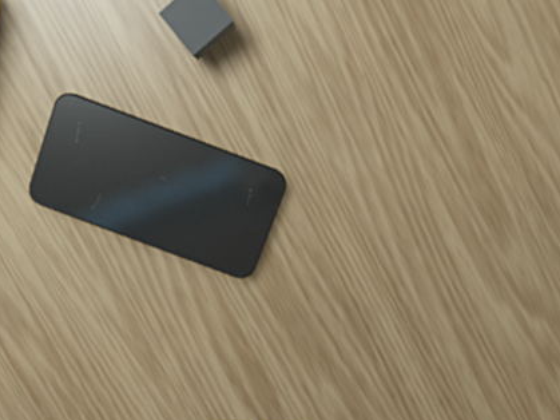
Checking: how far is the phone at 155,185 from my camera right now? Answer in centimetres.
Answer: 42.7
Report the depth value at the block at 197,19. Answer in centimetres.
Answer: 39.2
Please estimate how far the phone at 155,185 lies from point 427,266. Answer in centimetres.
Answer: 18.2
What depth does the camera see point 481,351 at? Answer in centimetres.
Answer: 45.4
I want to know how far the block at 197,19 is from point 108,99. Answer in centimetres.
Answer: 8.0
